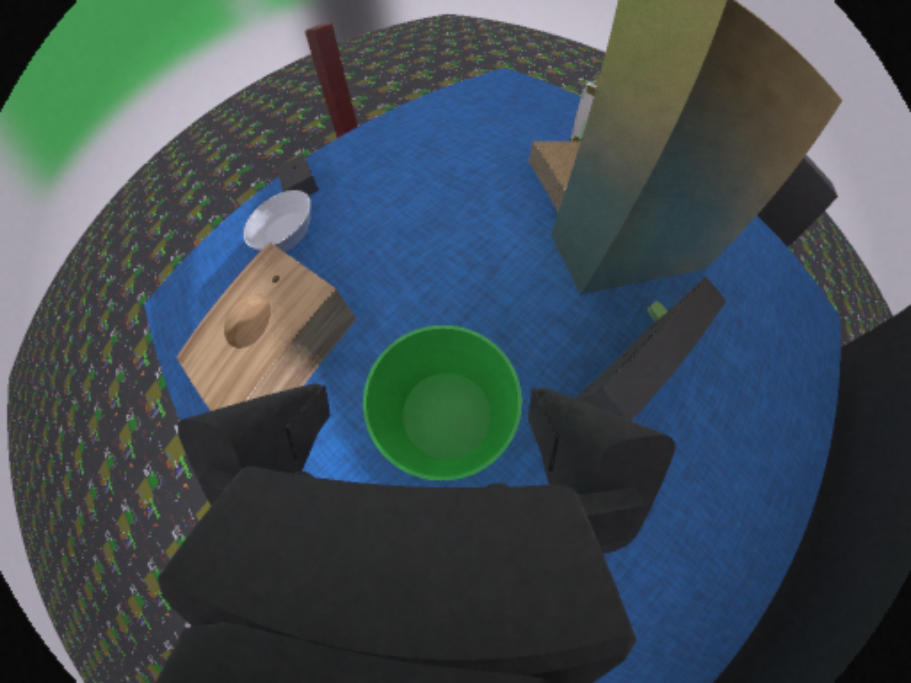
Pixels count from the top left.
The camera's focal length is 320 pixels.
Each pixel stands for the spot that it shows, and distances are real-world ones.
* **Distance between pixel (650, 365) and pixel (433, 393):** 14.9 cm
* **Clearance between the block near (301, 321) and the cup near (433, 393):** 6.9 cm
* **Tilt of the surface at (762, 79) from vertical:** 0 deg
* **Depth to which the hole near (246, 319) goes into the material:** 1.7 cm
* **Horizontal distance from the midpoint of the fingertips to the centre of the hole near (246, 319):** 17.1 cm
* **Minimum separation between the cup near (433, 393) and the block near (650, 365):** 3.8 cm
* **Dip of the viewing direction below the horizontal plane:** 68 deg
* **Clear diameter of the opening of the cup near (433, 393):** 8.4 cm
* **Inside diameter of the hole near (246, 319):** 4.8 cm
